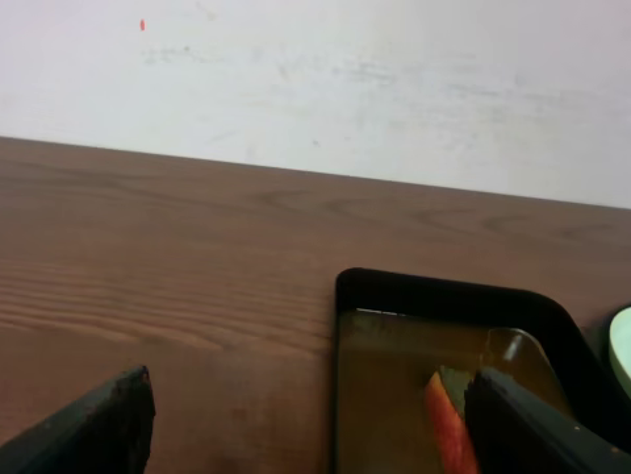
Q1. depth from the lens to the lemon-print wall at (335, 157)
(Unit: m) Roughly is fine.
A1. not in view

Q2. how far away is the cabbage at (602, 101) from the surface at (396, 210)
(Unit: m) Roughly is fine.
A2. no cabbage in view

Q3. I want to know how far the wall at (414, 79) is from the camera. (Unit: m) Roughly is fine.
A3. 0.54m

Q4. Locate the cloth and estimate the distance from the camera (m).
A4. not in the image

